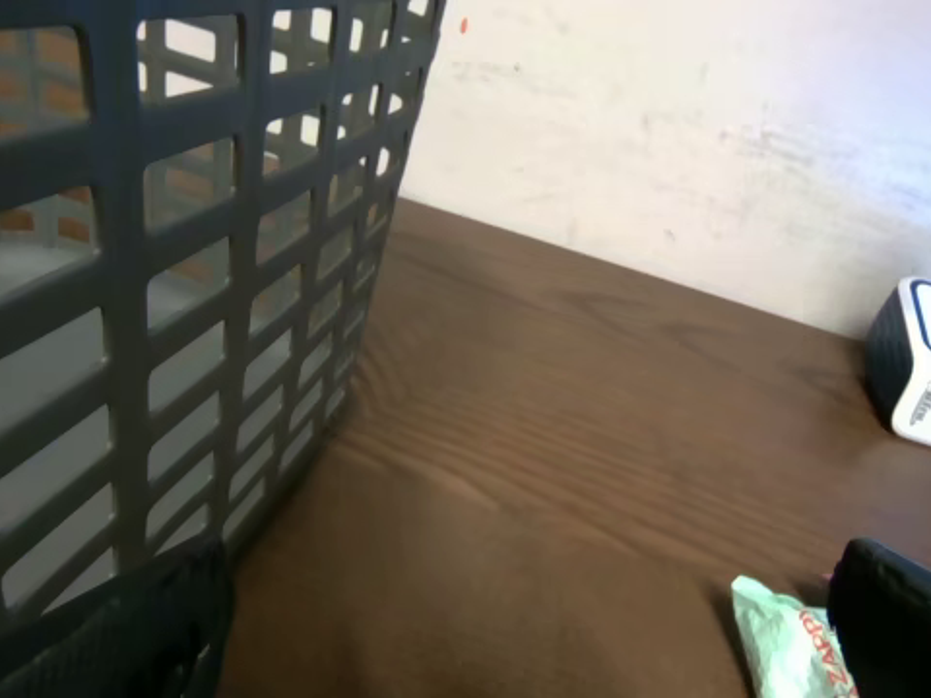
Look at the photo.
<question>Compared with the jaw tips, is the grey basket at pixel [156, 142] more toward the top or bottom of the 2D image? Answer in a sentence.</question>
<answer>The grey basket at pixel [156, 142] is nearer the top of the 2D image than the jaw tips.</answer>
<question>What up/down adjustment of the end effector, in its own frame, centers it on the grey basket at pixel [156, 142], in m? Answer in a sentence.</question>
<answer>In the gripper frame, the vertical correction needed to align with the grey basket at pixel [156, 142] is 0.057 meters up.</answer>
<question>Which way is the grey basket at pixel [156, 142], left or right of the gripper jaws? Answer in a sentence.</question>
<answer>With respect to the fingers, the grey basket at pixel [156, 142] is located on the left.</answer>
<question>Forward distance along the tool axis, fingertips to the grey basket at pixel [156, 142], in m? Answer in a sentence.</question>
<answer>The grey basket at pixel [156, 142] lies ahead of the gripper tips, along the gripper axis, by 0.043 meters.</answer>
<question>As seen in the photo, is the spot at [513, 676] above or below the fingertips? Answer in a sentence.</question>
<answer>The spot at [513, 676] appears below the fingertips in the photo.</answer>
